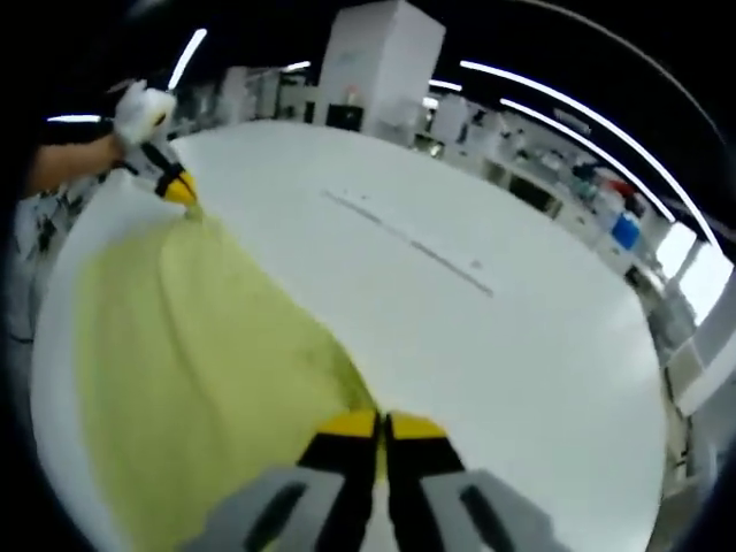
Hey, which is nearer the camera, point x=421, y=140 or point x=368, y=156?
Point x=368, y=156.
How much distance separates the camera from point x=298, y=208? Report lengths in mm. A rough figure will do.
Roughly 304 mm.
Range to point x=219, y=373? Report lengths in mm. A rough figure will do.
Roughly 115 mm.
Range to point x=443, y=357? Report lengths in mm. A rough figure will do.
Roughly 179 mm.
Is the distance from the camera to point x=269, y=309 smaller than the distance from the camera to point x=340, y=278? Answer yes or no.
Yes.
